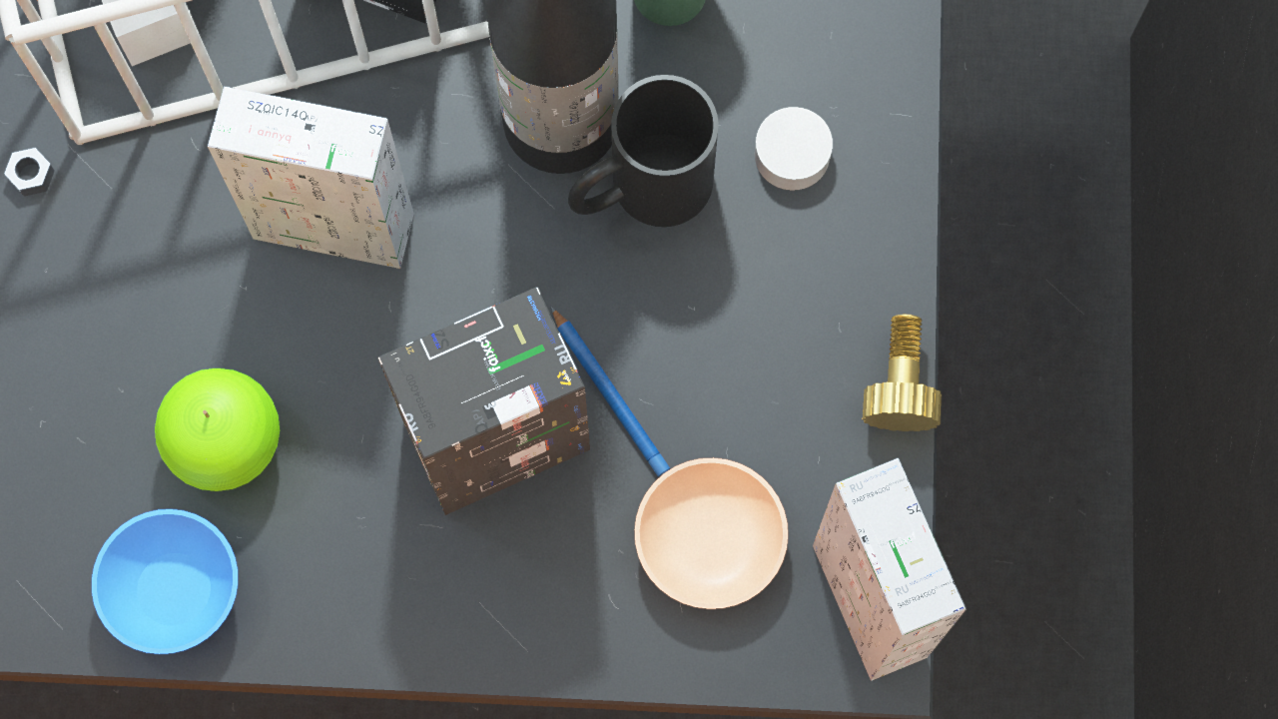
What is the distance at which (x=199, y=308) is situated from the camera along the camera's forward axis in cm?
154.1

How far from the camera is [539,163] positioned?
155.2 centimetres

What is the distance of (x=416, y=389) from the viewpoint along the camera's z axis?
1363 millimetres

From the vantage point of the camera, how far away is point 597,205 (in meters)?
1.527

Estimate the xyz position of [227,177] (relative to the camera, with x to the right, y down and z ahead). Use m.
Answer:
(-0.246, -0.109, 1.436)

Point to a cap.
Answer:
(793, 148)

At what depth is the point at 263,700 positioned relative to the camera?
7.893ft

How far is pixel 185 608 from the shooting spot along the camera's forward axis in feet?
4.874

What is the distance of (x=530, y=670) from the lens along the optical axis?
58.25 inches

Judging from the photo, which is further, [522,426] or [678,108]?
[678,108]

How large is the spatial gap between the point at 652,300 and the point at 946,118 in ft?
3.601

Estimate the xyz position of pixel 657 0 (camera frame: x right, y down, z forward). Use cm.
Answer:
(1.2, -23.0, 154.4)

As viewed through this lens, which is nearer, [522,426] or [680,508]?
[522,426]

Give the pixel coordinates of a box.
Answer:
(313, 176)

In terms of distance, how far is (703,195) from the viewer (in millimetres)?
1531

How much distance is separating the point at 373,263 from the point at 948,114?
1156 millimetres

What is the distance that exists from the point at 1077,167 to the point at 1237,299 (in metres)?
0.534

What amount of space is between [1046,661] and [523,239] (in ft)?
3.478
